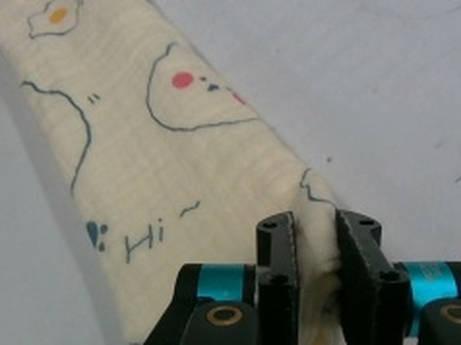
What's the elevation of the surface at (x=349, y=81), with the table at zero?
It's 0.0 cm up.

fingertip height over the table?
I'd estimate 2.1 cm.

